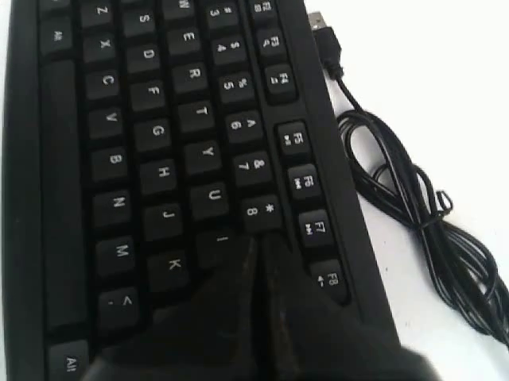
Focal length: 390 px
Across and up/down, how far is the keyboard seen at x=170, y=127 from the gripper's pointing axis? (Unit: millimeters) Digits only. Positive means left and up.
(36, 35)
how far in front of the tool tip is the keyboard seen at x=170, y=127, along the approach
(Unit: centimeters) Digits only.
6.0
